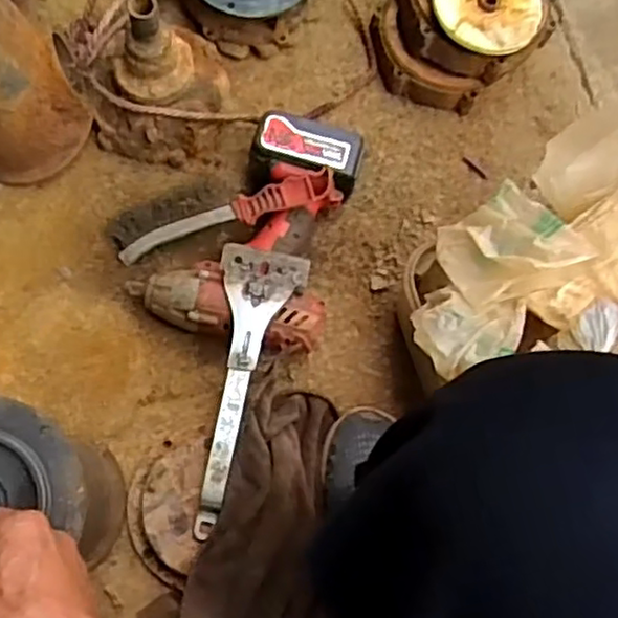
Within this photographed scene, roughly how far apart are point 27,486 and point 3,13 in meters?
0.389

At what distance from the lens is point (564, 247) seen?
0.590 meters

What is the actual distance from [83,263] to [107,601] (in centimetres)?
33.1

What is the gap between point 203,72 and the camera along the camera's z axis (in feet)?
2.497

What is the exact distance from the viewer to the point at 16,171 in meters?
0.735

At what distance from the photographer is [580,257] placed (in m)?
0.572

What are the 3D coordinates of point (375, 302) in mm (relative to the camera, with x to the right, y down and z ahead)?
(68, -7, 758)

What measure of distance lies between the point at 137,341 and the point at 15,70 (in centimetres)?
27.4

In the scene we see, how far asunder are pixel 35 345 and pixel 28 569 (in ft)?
1.154

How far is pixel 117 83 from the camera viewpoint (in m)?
0.729

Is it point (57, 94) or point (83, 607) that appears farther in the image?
point (57, 94)

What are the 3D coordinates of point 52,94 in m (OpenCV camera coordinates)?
(-0.243, -0.202, 0.673)

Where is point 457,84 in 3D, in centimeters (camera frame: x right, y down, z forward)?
(15.6, -23.8, 79.4)

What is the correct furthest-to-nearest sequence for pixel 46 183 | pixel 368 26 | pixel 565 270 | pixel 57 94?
pixel 368 26 > pixel 46 183 > pixel 57 94 > pixel 565 270

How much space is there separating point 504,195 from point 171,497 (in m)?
0.395

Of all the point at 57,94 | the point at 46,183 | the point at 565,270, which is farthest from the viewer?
the point at 46,183

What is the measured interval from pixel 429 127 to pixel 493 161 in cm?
8.1

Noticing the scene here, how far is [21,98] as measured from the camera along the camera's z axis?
644 millimetres

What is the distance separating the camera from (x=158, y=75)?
70.9 centimetres

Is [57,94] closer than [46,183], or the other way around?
[57,94]

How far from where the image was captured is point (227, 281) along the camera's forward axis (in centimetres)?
67.7

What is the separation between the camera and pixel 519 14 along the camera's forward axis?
774 mm

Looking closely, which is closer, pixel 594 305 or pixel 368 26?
pixel 594 305
